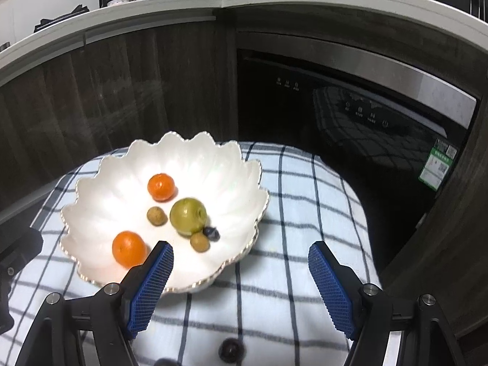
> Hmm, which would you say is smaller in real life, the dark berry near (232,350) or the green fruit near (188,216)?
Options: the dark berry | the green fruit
the dark berry
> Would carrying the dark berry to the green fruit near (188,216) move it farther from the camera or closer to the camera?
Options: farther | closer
farther
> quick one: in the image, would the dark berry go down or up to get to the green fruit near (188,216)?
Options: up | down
up
